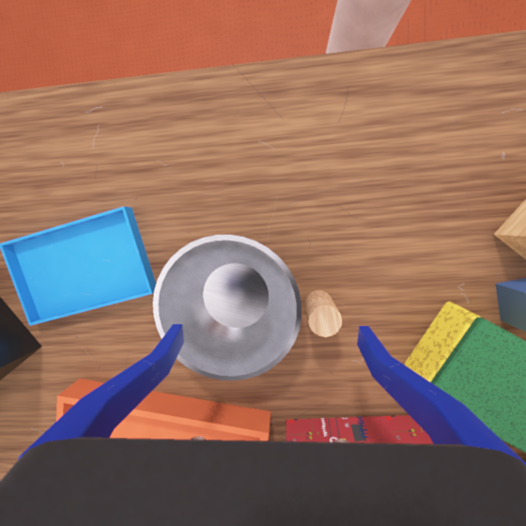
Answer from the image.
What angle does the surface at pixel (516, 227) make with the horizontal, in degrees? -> Roughly 90 degrees
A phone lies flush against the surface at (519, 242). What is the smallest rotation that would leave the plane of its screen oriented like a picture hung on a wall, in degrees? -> Roughly 0 degrees
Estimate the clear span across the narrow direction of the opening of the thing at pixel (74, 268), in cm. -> Roughly 5.9 centimeters
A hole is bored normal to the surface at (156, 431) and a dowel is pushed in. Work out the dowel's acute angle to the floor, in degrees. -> Roughly 90 degrees
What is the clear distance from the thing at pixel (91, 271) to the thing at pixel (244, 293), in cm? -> Roughly 2.1 centimeters
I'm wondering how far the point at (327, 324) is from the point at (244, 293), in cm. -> Roughly 6.3 centimeters
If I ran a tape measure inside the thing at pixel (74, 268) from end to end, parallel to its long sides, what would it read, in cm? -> Roughly 9.4 centimeters
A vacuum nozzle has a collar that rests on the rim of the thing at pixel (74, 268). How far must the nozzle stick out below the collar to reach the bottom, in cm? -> Roughly 0.9 centimeters
